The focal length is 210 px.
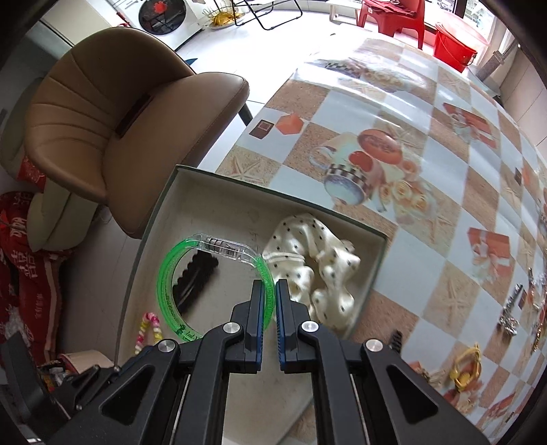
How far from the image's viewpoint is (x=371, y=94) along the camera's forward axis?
7.83 inches

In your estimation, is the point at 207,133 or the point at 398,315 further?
the point at 207,133

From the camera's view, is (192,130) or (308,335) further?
(192,130)

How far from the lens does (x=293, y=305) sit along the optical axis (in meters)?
0.099

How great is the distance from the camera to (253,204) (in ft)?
0.643

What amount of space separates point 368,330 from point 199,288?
6.56 inches

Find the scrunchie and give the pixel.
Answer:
[317, 274]

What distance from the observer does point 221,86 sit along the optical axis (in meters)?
0.423

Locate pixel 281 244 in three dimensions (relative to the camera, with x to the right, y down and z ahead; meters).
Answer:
(0.012, 0.009, 0.178)

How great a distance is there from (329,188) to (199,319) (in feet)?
0.603

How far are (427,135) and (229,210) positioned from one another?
247 mm

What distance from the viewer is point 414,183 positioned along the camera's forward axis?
0.571ft

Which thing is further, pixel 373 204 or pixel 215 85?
pixel 215 85

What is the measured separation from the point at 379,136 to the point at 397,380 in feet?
0.740

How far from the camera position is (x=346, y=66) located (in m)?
0.212

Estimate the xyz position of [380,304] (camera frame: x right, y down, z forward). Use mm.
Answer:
(103, 64, 165)

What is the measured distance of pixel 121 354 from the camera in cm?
18.4

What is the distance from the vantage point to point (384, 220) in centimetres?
17.7
